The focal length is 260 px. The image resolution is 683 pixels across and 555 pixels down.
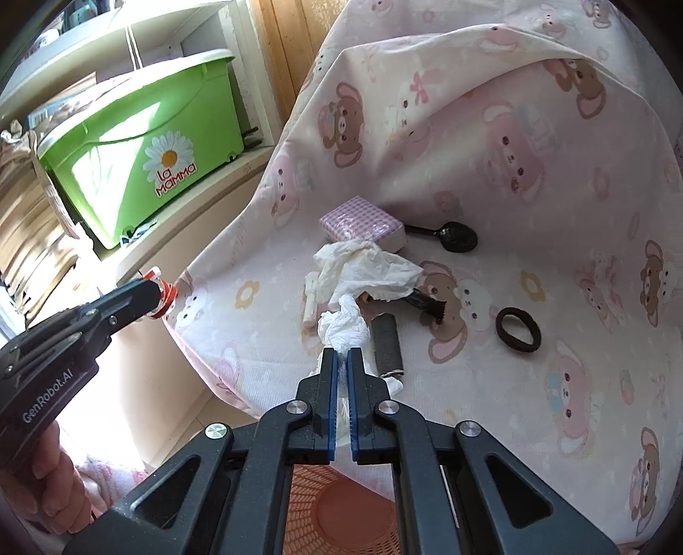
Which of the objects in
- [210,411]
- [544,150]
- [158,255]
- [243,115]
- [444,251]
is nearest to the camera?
[544,150]

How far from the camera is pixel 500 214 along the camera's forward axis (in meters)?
0.199

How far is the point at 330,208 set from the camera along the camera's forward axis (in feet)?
0.945

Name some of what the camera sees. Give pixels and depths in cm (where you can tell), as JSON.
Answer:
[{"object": "black hair tie", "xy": [518, 330]}, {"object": "checked purple tissue pack", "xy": [362, 222], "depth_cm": 23.4}, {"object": "crumpled white tissue", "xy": [343, 328], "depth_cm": 14.0}, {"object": "small white stick-like roll", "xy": [311, 299]}, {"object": "larger loose tissue", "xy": [369, 273], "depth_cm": 18.7}, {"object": "dark grey cylinder", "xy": [387, 346], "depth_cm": 16.9}]

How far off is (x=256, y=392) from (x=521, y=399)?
18.3 centimetres

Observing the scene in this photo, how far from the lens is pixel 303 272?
9.81 inches

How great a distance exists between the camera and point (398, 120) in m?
0.194

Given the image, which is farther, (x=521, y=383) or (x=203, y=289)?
(x=203, y=289)

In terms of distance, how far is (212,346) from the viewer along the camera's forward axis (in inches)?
8.07

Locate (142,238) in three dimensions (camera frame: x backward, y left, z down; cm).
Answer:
(-35.9, 35.0, -8.7)

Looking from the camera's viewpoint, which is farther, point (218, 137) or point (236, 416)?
point (236, 416)

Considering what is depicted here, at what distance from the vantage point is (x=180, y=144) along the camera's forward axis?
0.385 m

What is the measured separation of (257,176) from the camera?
1.749ft

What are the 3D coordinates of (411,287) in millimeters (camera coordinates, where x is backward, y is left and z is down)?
(-185, -50, 0)

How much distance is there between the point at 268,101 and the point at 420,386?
616 millimetres

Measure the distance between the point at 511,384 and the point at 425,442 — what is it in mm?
123

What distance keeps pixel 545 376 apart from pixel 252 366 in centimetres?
21.8

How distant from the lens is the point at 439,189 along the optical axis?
21.2cm
